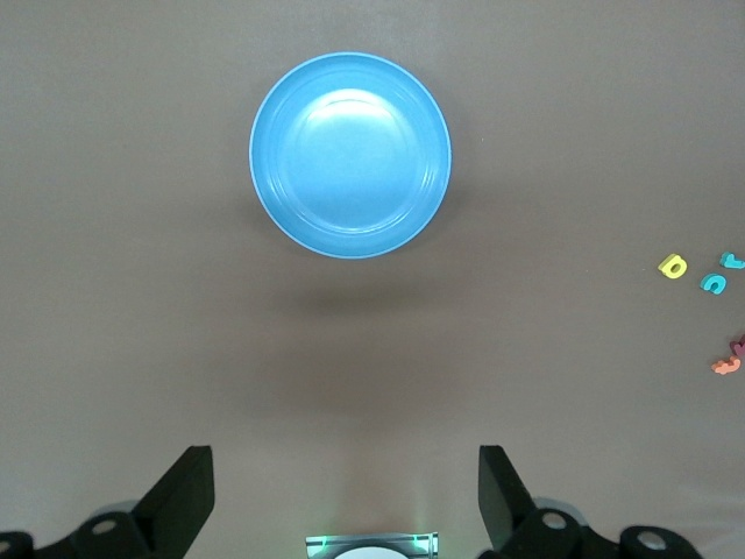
Is the blue plate located at column 350, row 146 less than 30 cm from where the fingers end?

Nope.

